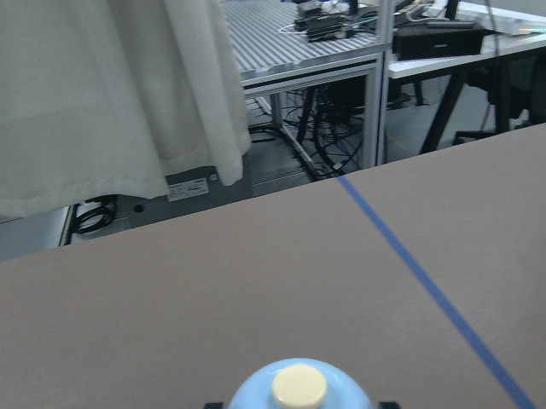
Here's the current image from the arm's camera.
Question: Check whether the distance from the camera to point (527, 276) is below 20 centimeters.
A. No B. Yes
Answer: A. No

Question: Check whether the distance from the camera to point (386, 60) is below 60 centimeters.
A. No B. Yes
Answer: A. No

Question: Check whether the distance from the camera to point (501, 330) is below 14 centimeters.
A. No B. Yes
Answer: A. No

Question: Check whether the distance from the camera to point (352, 319) is below 70 centimeters.
A. Yes B. No
Answer: A. Yes

Question: Check whether the distance from the camera to point (533, 214) is below 30 centimeters.
A. Yes B. No
Answer: B. No

Question: Check whether the distance from the camera to point (144, 319) is below 20 centimeters.
A. Yes B. No
Answer: B. No

Question: how far is point (527, 276) from point (386, 60) in real life
A. 33.0 centimeters B. 71.8 centimeters C. 340.0 centimeters D. 156.2 centimeters
Answer: B. 71.8 centimeters

